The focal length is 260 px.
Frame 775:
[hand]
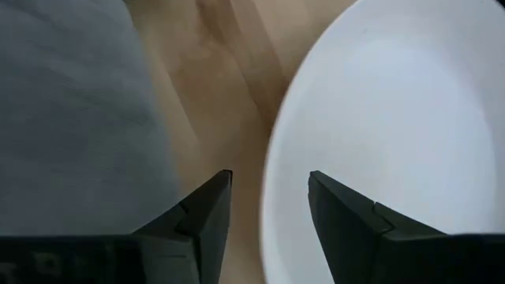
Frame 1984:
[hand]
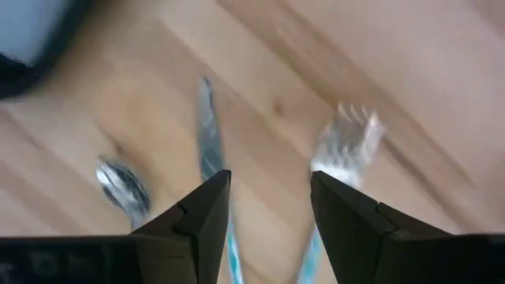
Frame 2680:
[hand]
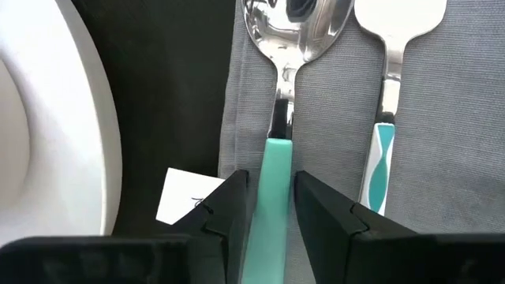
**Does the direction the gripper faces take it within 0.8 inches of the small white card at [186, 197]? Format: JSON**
{"answer": false}

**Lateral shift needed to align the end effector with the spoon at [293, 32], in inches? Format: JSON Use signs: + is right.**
{"right_in": 0.2}

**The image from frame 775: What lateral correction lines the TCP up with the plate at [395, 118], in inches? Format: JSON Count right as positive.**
{"right_in": 3.6}

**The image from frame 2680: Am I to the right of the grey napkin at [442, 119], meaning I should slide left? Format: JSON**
{"answer": false}

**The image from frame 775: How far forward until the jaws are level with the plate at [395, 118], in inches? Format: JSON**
{"answer_in": 3.1}

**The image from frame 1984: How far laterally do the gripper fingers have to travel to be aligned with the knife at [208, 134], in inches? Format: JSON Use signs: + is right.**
{"right_in": -1.5}

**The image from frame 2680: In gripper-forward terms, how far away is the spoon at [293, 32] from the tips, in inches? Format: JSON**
{"answer_in": 0.3}

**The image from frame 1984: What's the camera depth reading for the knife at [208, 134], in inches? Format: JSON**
{"answer_in": 6.8}

